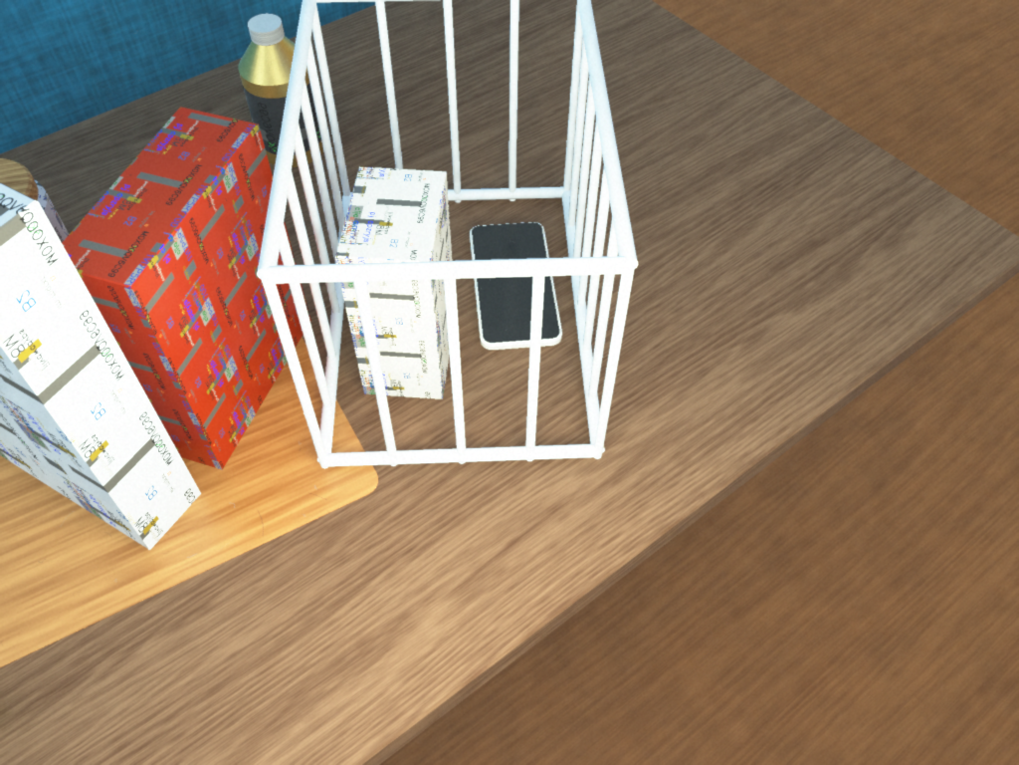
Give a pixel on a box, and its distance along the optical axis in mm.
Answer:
[400,308], 635 mm

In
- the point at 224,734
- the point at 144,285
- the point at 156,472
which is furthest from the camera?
the point at 156,472

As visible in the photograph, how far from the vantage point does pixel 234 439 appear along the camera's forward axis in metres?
0.689

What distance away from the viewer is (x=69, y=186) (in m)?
0.872

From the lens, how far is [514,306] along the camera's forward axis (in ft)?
2.535

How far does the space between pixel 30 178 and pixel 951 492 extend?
53.64 inches

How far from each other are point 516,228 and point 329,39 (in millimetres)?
381

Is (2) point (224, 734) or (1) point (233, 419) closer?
(2) point (224, 734)

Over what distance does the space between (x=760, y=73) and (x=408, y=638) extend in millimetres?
733

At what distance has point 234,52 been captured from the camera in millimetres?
1101

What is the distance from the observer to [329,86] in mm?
751

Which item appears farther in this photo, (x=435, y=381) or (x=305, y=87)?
(x=435, y=381)

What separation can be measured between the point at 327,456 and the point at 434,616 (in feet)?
0.490

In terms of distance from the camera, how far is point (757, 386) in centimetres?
73.4

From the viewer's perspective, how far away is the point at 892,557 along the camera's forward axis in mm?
1368

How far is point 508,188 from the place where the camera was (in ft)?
2.810

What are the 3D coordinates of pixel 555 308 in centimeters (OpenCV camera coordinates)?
(4.0, -6.4, 77.2)

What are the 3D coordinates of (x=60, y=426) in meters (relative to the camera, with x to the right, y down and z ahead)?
(-0.259, 0.026, 0.512)
